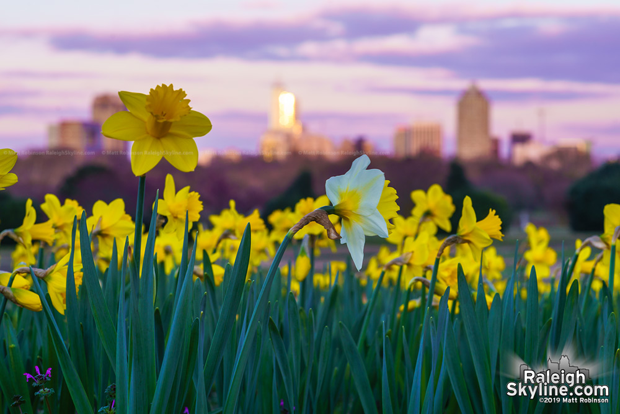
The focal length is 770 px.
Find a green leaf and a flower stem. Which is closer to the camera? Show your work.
Green leaf: pixel (74, 318), depth: about 76.0 cm
Flower stem: pixel (139, 220), depth: about 63.7 cm
Comparison: 63.7 < 76.0
Closer to the camera: flower stem
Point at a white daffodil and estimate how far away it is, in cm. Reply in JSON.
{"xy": [358, 205], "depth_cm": 63.8}
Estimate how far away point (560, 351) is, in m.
0.794
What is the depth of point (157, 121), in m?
0.613
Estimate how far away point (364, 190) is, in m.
0.639
